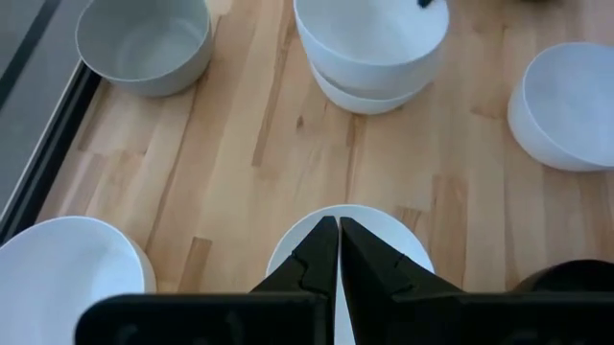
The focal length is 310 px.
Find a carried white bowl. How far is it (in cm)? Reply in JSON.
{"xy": [561, 102], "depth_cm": 40.4}
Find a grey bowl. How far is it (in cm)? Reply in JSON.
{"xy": [144, 37], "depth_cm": 43.0}
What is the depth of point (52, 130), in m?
0.370
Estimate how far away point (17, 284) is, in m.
0.306
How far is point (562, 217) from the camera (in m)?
0.362
